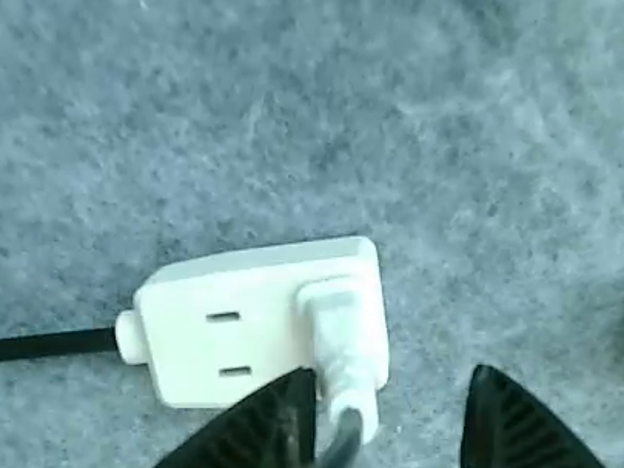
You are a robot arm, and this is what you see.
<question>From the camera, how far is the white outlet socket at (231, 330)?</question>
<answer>0.142 metres</answer>
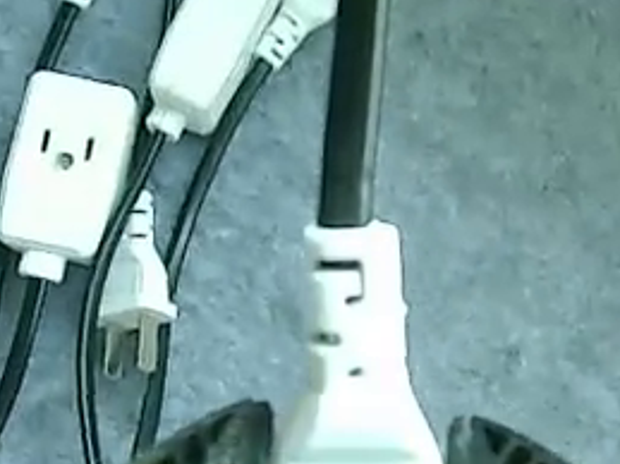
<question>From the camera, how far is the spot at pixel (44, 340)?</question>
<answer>0.316 metres</answer>
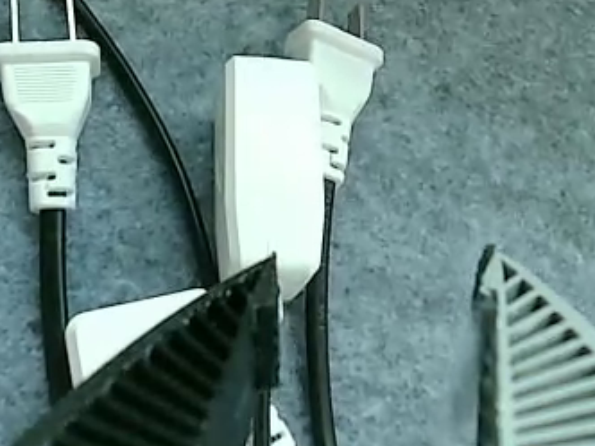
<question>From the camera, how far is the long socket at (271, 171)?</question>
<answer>0.169 metres</answer>
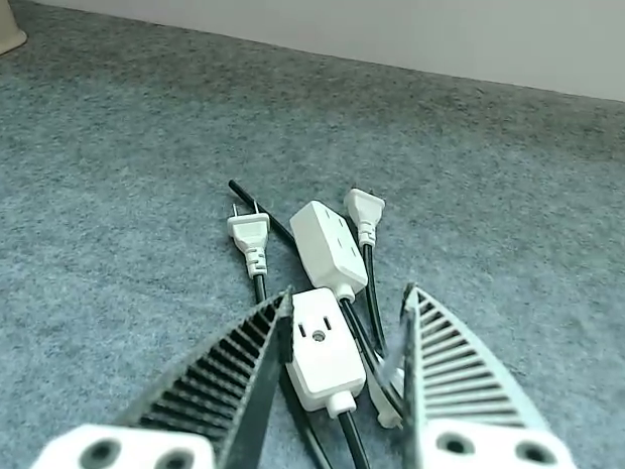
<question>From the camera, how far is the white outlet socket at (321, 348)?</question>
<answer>0.181 metres</answer>
